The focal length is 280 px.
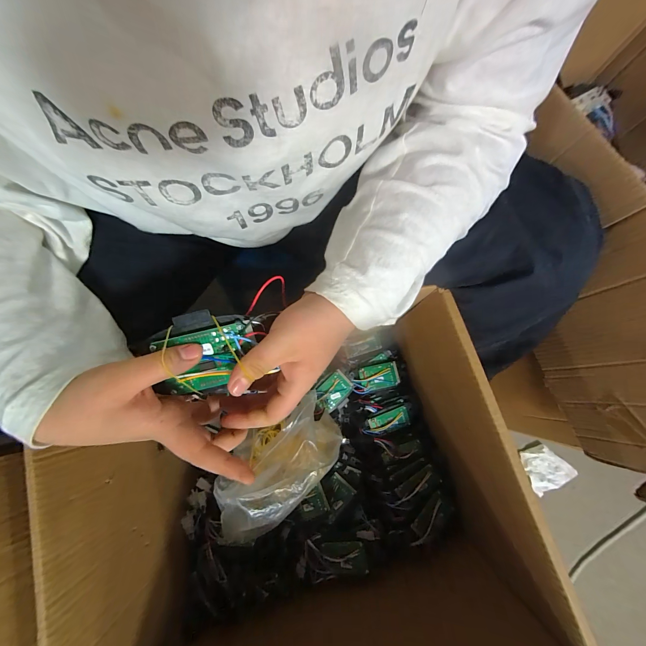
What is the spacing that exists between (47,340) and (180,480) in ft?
1.467

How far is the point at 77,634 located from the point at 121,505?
0.127 m

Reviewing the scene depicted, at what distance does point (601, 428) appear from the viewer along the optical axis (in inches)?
14.60

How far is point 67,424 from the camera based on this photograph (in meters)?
0.188

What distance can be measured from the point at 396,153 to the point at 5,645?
60.2 centimetres

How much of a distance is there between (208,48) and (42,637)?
1.686 ft

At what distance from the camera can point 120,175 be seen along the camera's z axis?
7.51 inches

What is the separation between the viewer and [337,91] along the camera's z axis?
0.568 feet

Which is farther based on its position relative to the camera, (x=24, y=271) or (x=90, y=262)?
(x=90, y=262)

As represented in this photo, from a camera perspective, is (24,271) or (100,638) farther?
(100,638)

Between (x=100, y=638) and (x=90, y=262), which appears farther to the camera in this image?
(x=100, y=638)

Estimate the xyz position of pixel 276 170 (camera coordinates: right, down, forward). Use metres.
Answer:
(-0.034, -0.111, 0.204)

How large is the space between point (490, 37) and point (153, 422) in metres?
0.339

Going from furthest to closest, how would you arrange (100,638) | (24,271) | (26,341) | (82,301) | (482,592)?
(482,592)
(100,638)
(82,301)
(24,271)
(26,341)

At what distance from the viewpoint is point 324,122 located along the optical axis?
0.187 m

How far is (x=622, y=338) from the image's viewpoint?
1.080ft

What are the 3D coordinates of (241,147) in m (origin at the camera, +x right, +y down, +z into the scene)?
(-0.054, -0.115, 0.183)

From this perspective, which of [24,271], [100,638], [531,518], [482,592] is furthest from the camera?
[482,592]

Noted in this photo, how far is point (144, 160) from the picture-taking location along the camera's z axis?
180 millimetres

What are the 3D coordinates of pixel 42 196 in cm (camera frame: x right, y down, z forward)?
(-23.4, -10.6, 23.3)

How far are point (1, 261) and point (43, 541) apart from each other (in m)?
0.287

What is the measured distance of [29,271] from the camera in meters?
0.226

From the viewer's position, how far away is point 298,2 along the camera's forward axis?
0.468 feet
